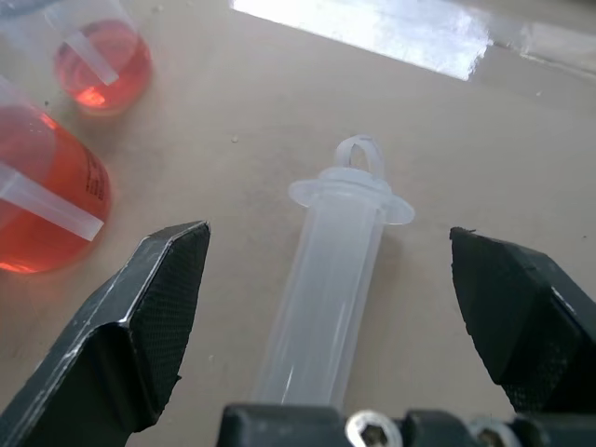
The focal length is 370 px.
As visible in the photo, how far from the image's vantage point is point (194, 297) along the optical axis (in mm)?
90

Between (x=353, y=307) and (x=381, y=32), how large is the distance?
0.186 m

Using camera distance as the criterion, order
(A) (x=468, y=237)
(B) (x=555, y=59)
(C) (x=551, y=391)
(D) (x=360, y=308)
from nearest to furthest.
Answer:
(C) (x=551, y=391) < (A) (x=468, y=237) < (D) (x=360, y=308) < (B) (x=555, y=59)

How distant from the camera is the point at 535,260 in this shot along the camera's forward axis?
7.3cm

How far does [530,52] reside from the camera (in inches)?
8.49

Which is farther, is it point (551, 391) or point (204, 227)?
point (204, 227)

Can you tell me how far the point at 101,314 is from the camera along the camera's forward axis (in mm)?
60

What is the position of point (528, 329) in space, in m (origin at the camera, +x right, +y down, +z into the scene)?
(0.044, 0.020, 0.068)

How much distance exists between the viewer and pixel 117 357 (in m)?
0.060

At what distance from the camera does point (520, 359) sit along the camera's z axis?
70 millimetres

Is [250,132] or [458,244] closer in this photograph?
[458,244]

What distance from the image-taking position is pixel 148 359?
64 millimetres

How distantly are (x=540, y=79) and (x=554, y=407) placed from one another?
0.679 feet

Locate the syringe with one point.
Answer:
(334, 280)

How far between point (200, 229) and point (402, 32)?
0.695 ft

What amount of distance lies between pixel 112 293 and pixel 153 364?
0.048 ft

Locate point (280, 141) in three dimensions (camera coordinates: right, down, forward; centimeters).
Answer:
(-0.8, -4.6, 20.9)

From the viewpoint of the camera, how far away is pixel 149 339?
0.064 meters
